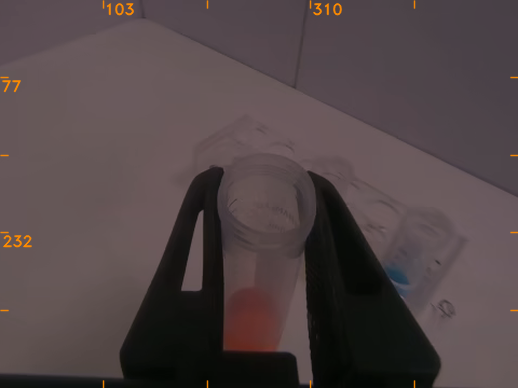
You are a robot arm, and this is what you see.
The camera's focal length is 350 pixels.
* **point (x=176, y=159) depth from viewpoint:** 434 mm
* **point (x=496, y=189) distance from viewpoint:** 429 mm
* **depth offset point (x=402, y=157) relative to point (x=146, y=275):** 135 mm
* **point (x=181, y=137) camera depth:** 462 mm
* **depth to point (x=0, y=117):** 469 mm
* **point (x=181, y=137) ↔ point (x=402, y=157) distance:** 285 mm
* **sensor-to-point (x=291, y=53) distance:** 520 mm
